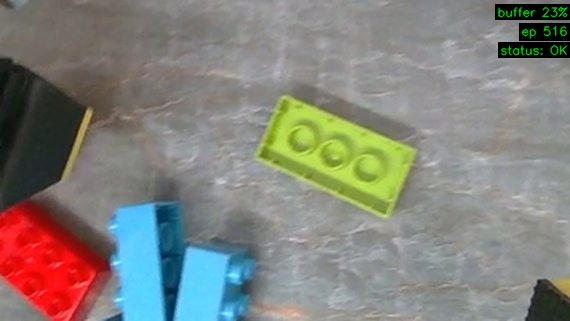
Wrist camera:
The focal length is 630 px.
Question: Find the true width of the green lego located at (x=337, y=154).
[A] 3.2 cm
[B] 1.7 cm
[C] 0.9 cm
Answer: A

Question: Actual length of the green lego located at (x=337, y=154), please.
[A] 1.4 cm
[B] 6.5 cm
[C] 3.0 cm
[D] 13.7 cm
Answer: B

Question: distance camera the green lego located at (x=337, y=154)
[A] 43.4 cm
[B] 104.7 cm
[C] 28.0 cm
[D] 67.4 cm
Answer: C

